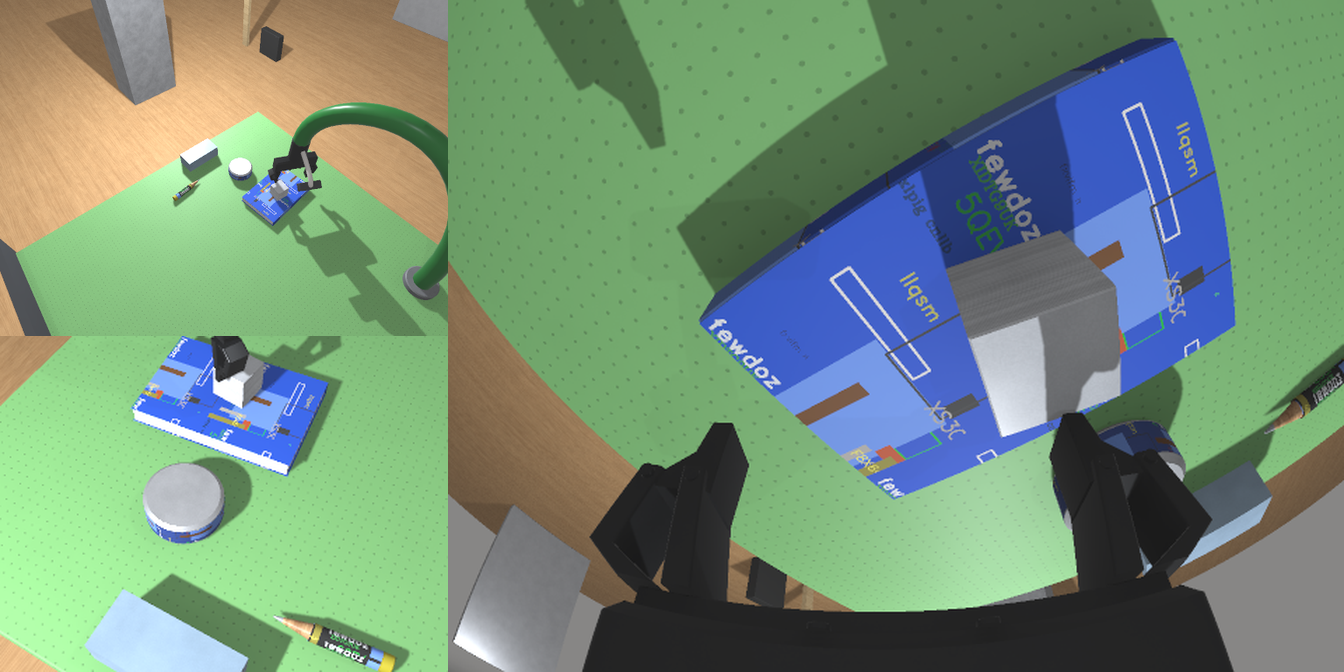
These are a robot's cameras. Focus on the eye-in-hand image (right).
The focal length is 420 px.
Looking at the marker at (1311, 397) and the spot at (917, 389), the one further back is the marker at (1311, 397).
The block at (1040, 329) is at a depth of 10.5 cm.
Measured from the camera, the book at (965, 198) is 12.7 cm away.
From the viewpoint of this photo, the spot at (1212, 543) is 27.0 cm away.
A string stretched from the marker at (1311, 397) to the spot at (831, 181) would measure 37.6 cm.
